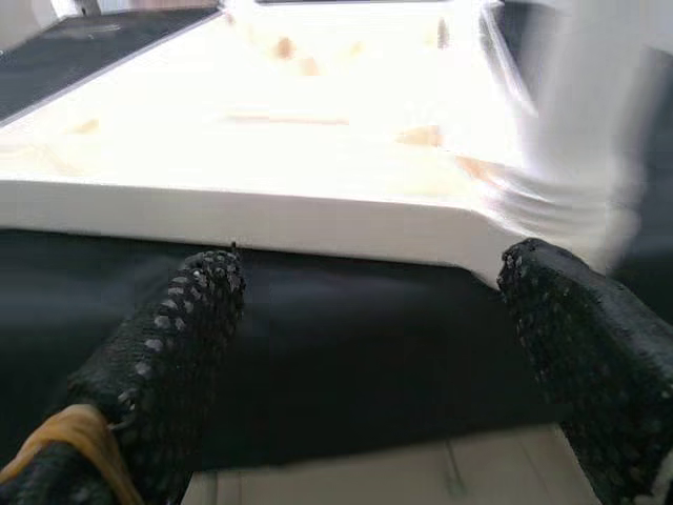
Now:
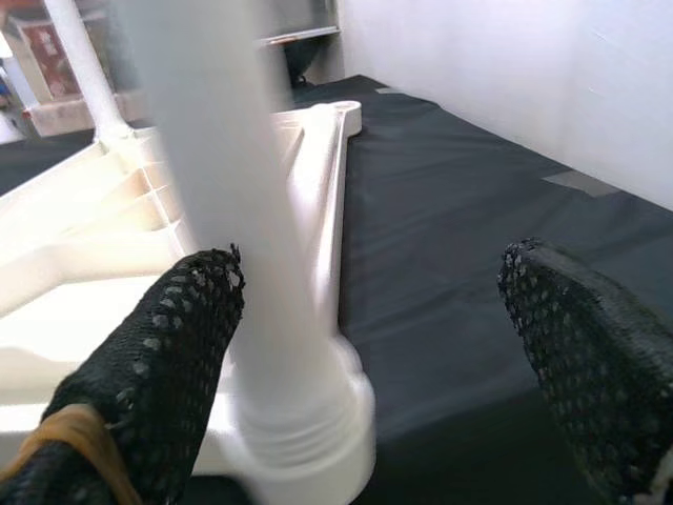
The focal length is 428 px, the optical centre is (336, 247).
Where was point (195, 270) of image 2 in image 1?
on the gripper
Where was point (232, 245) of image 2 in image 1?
moved
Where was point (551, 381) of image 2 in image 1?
on the gripper
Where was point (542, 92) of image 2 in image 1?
out of view
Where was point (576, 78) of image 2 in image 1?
out of view
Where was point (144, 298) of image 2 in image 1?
on the gripper
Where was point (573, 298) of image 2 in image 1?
on the gripper
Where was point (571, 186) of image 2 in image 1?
out of view
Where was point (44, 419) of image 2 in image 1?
on the gripper
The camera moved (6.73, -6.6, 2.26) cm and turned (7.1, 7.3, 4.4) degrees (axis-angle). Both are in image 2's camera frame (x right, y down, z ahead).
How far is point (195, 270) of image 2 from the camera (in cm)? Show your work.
Match in image 1: it moves with the camera, so can't triangulate
Estimated depth ≈ 8.2 cm
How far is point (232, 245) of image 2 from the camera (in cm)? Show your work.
Match in image 1: it moved, so can't triangulate
Estimated depth ≈ 10.5 cm
